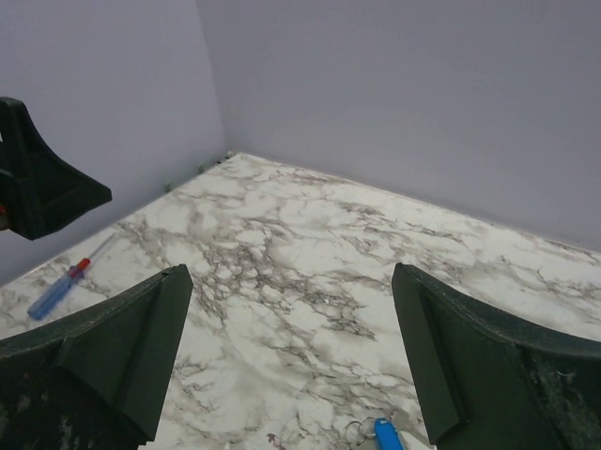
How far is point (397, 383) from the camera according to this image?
418mm

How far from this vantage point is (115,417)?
0.303ft

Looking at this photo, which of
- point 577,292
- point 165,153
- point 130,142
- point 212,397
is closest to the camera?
point 212,397

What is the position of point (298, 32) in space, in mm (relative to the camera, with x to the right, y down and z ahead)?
(-10, -366, 685)

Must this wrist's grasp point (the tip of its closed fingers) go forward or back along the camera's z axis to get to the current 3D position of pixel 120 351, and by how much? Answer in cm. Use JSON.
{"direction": "back", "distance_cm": 5.4}

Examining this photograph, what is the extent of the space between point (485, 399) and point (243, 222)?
63.7 centimetres

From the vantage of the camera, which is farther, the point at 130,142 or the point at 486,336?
the point at 130,142

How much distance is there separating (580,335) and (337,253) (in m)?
0.34

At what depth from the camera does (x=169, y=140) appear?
834 mm

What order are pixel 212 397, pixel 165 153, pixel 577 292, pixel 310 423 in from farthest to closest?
1. pixel 165 153
2. pixel 577 292
3. pixel 212 397
4. pixel 310 423

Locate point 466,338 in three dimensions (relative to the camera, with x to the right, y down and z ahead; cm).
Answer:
(3.7, 2.6, 8.4)

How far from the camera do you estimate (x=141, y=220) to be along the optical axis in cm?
72.2

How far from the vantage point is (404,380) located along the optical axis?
0.42m

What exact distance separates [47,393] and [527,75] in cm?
62.1

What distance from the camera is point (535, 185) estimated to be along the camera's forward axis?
581 millimetres

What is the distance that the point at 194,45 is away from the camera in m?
0.81

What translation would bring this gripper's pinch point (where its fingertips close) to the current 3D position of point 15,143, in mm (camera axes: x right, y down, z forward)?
(-191, -77, 100)

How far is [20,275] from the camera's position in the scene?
2.153 feet

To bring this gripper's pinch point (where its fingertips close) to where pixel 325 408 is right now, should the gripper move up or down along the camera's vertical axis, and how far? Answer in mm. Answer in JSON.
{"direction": "down", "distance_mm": 179}

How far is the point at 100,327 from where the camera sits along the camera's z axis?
0.09m

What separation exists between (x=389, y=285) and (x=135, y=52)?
0.65 metres

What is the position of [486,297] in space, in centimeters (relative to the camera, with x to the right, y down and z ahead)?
(25.7, 9.8, 51.3)

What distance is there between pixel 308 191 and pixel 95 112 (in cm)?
43.4

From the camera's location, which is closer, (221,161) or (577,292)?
(577,292)

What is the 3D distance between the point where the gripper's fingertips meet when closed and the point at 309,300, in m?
0.39

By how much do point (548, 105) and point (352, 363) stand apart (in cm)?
44.8

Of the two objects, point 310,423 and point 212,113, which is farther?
point 212,113
